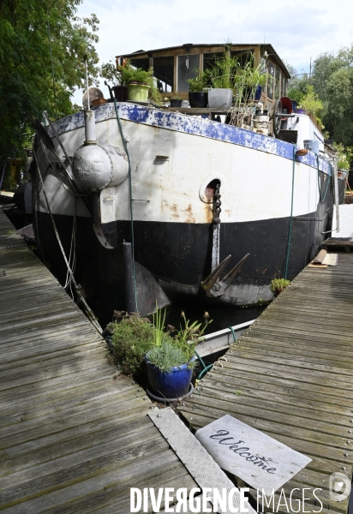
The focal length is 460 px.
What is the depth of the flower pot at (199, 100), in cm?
758.2
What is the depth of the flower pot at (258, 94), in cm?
758.2
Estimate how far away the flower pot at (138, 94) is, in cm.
628.9
